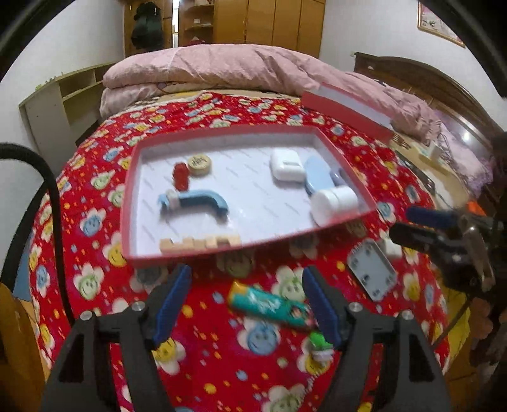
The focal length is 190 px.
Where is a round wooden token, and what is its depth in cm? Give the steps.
Location: (199, 165)
Edges: (187, 164), (211, 164)
Size in pixels = 211 - 187 = 24 px
Real size ~ 3.0 cm
Distance from the camera = focal length * real size / size in pixels = 190 * 3.0 / 24 = 23.8 cm
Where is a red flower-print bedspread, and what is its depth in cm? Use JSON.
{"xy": [105, 177], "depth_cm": 22.2}
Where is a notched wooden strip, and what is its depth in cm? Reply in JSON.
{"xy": [200, 243], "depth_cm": 17.5}
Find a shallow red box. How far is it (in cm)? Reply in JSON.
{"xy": [127, 203], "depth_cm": 17.1}
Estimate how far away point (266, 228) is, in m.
0.20
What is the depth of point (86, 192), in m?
0.20
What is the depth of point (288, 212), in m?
0.22
